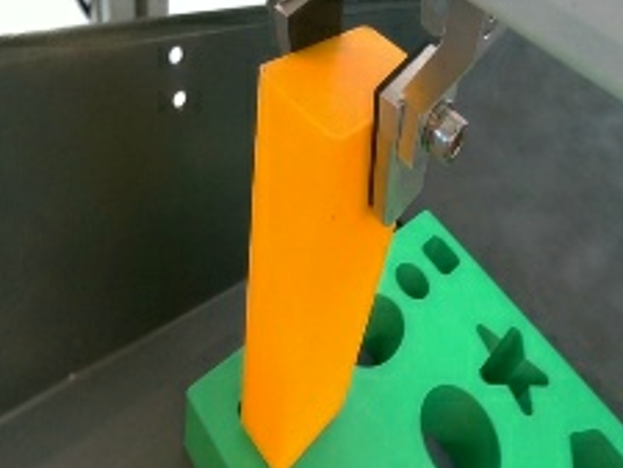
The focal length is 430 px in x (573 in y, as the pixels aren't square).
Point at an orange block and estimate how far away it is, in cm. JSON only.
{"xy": [319, 247], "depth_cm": 12.9}
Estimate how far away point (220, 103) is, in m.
0.274
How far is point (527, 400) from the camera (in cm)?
29.5
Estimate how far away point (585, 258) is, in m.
0.358
